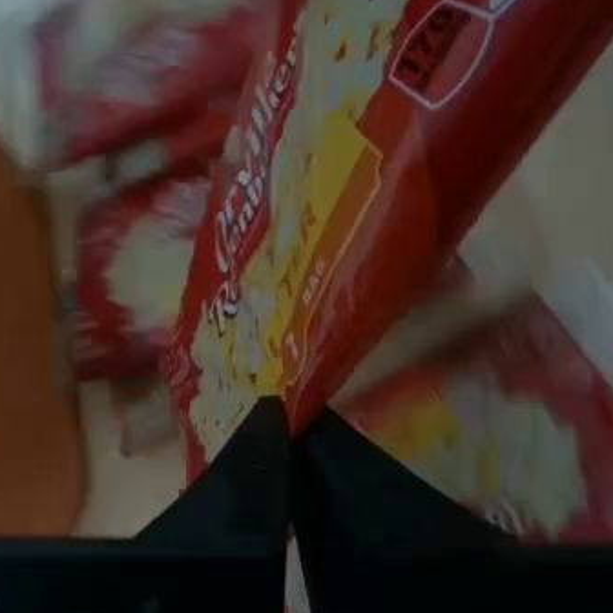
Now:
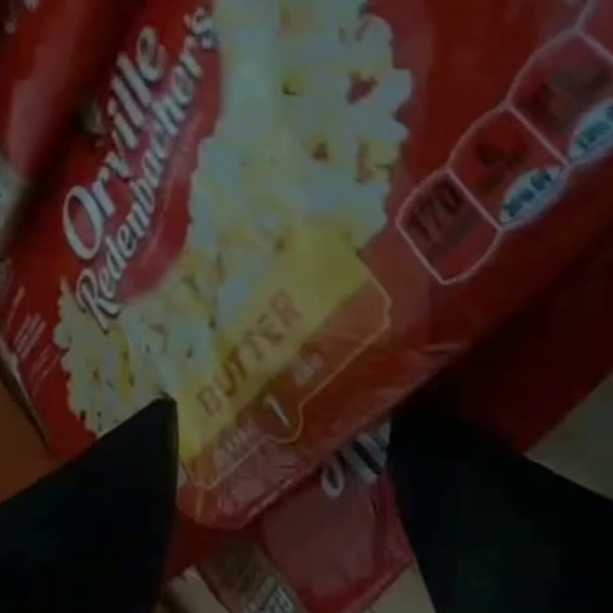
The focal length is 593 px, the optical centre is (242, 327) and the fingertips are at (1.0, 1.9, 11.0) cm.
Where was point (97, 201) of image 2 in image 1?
[226, 214]
